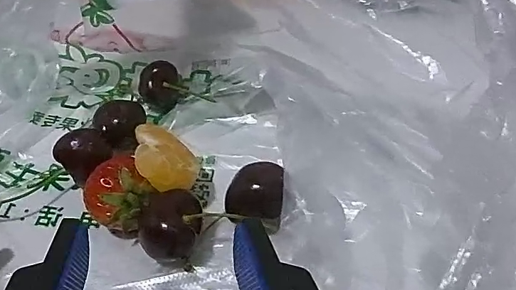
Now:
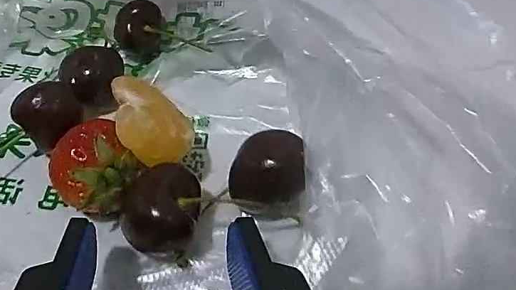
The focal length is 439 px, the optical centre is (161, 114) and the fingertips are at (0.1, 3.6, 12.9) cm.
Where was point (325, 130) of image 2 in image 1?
[303, 160]
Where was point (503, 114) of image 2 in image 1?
[446, 132]
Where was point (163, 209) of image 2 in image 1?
[171, 224]
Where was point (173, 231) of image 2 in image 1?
[181, 242]
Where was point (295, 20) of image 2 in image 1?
[283, 73]
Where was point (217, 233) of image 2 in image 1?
[217, 245]
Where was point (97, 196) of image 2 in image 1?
[120, 215]
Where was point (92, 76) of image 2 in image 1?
[120, 124]
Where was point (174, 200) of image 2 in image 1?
[180, 216]
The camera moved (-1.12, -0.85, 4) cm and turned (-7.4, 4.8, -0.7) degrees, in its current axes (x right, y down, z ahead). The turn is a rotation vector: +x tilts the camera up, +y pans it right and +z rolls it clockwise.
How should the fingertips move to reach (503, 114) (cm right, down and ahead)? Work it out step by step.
In image 1: (446, 132)
Lens distortion: too large to triangulate
Estimated depth ≈ 15.9 cm
Right of the camera ≈ 16.0 cm
Down from the camera ≈ 0.0 cm
From the fingertips = (right, down, depth) − fingertips = (16.0, 0.0, 15.9) − (0.1, 3.6, 12.9) = (15.9, -3.6, 3.0) cm
Between the fingers? no
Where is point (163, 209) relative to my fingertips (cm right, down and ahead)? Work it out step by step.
In image 1: (171, 224)
Lens distortion: small
Corrected for the turn = (171, 224) rotated by (7.4, -4.8, 0.7) degrees = (133, 165)
Parallax in y = 165 − 209 = -44 px
Pixels from centre = 165 − 114 = 51 px
Depth = (focal length × move down − pixels from centre × move ahead) ÷ parallax = (439 × (-0.85) − 51 × 4) ÷ (-44) = (-373.15 − 204) ÷ (-44) = -577.15 ÷ (-44) = 13.1 cm
Right of the camera = (x − centre x) × depth ÷ focal length = (163 − 161) × 13.1 ÷ 439 = 0.1 cm
Down from the camera = (y − centre y) × depth ÷ focal length = (209 − 114) × 13.1 ÷ 439 = 2.8 cm
From the fingertips = (right, down, depth) − fingertips = (0.1, 2.8, 13.1) − (0.1, 3.6, 12.9) = (0.0, -0.8, 0.2) cm
Between the fingers? yes
